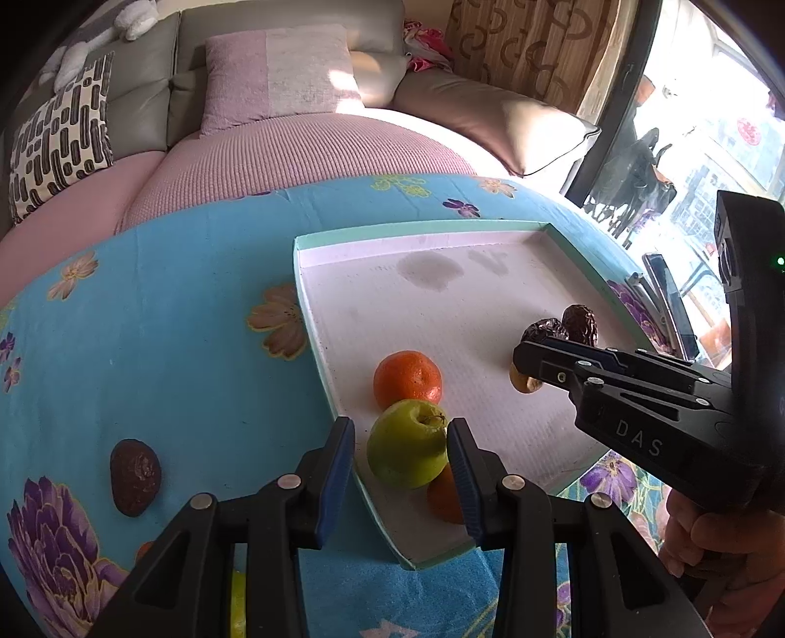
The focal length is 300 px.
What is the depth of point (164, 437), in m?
0.14
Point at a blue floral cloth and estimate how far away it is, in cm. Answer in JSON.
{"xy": [170, 337], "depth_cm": 18.0}
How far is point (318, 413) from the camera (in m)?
0.17
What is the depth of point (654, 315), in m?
0.30
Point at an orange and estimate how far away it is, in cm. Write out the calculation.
Pixel: (407, 373)
Edges: (373, 383), (440, 374)
Span in pixels = sqrt((440 - 373)**2 + (383 - 374)**2) = 68 px
True span ~ 3.8 cm
Depth = focal length * true span / span in pixels = 300 * 3.8 / 68 = 16.8 cm
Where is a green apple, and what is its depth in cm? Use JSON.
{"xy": [407, 441], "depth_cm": 12.2}
